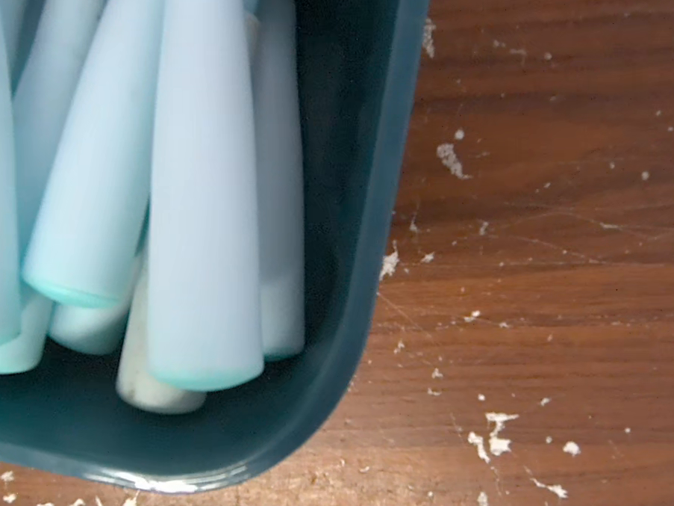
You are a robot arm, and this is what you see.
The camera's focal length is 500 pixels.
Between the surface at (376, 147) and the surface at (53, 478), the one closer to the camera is the surface at (376, 147).
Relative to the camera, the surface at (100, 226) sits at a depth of 124 mm.
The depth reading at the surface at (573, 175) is 186 mm.
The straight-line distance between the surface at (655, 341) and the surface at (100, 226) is 183 mm.
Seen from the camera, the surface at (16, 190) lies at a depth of 127 mm.
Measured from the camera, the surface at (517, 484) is 192 mm away.
